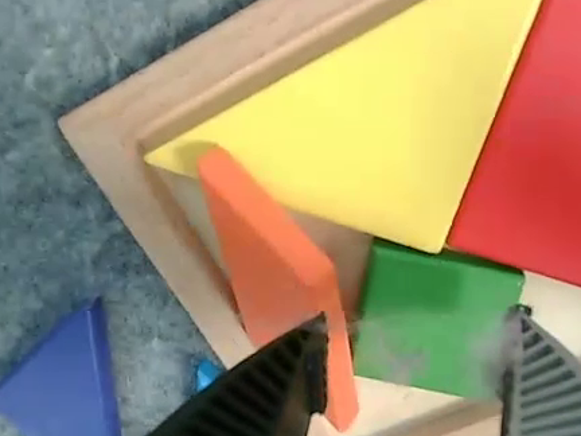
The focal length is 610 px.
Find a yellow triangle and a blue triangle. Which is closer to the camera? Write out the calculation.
Yellow triangle: pixel (385, 112), depth ≈ 12.5 cm
Blue triangle: pixel (55, 388), depth ≈ 15.7 cm
Compare the depths: 12.5 < 15.7
Closer to the camera: yellow triangle
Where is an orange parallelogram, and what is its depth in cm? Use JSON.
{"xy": [270, 267], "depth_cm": 12.0}
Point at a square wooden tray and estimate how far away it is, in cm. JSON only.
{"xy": [117, 146], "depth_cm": 13.2}
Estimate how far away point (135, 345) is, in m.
0.16
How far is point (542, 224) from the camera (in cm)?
13.1
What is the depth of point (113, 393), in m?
0.16
